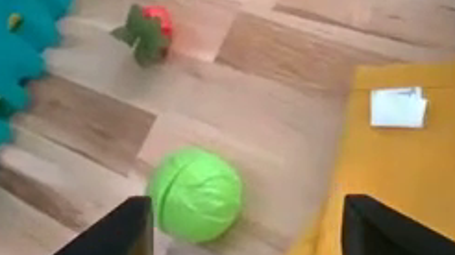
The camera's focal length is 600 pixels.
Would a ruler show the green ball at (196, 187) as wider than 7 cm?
No

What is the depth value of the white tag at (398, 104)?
About 29.6 cm.

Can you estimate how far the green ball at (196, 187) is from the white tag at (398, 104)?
Around 10.8 cm, point to point.

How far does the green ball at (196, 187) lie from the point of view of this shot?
Maybe 30.5 cm.

